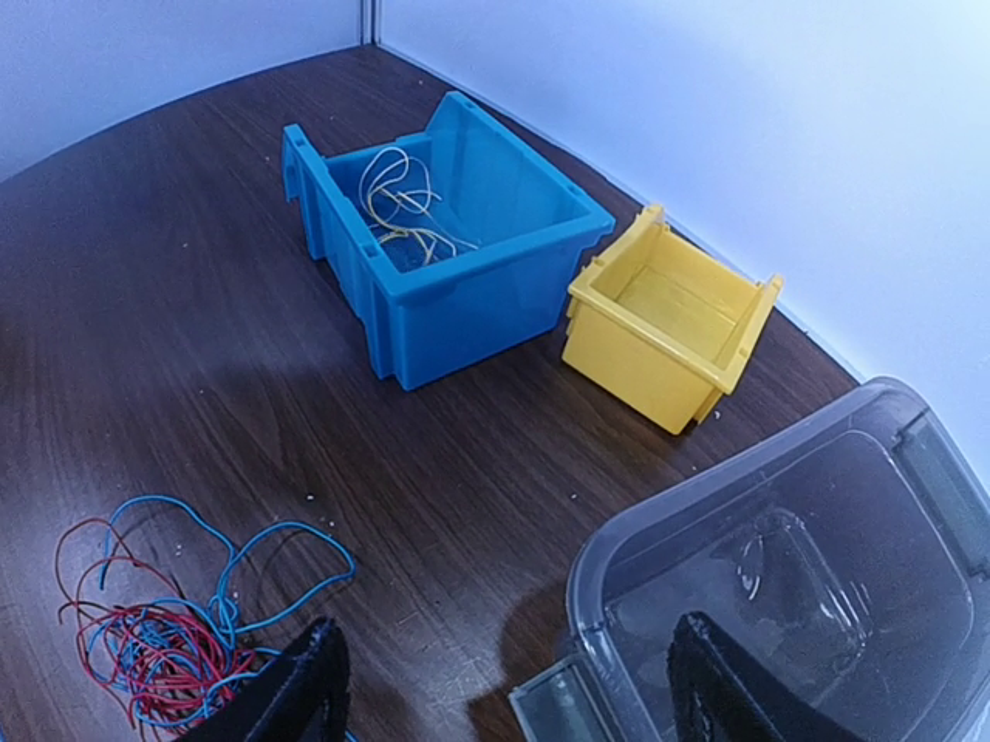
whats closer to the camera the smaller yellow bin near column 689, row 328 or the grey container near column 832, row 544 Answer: the grey container
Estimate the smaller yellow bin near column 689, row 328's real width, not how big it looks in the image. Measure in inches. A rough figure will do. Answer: 5 in
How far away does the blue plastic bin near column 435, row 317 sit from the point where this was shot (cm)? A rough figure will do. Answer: 30 cm
